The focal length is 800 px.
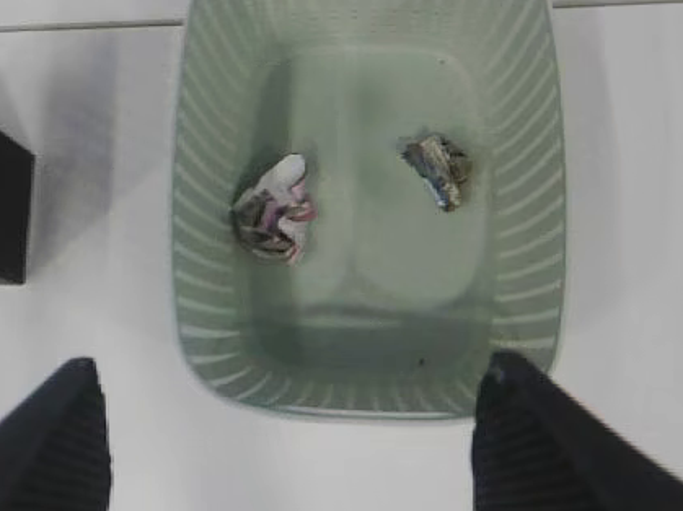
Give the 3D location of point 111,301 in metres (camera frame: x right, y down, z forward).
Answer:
(-0.117, 0.024, 0.403)

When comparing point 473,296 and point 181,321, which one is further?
point 473,296

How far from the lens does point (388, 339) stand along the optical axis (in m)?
0.397

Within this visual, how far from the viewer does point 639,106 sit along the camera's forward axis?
0.411 meters

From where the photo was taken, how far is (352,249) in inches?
15.90

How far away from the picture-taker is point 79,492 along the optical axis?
0.338 ft

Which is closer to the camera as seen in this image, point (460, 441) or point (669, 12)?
point (460, 441)

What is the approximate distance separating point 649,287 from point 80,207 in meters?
0.287

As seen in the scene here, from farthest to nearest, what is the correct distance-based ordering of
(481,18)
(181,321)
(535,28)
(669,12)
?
(669,12) → (481,18) → (535,28) → (181,321)

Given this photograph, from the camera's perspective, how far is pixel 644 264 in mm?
398

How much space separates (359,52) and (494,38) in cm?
7.4

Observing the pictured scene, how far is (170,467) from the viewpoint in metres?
0.389

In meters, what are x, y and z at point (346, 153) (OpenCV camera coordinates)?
(0.003, -0.053, 0.412)

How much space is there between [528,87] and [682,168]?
10.0 centimetres

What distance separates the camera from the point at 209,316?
0.350 metres

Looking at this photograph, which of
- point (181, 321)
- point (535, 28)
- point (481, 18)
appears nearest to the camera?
point (181, 321)

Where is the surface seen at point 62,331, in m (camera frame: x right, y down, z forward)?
(-0.141, 0.038, 0.402)

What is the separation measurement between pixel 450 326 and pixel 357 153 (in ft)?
0.324

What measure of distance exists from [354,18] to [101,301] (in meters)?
0.193

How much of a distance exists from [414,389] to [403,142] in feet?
0.418

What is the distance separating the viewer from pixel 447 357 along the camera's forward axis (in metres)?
0.394

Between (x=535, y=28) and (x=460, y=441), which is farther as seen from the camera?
(x=460, y=441)

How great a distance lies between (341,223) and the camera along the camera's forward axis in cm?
40.6
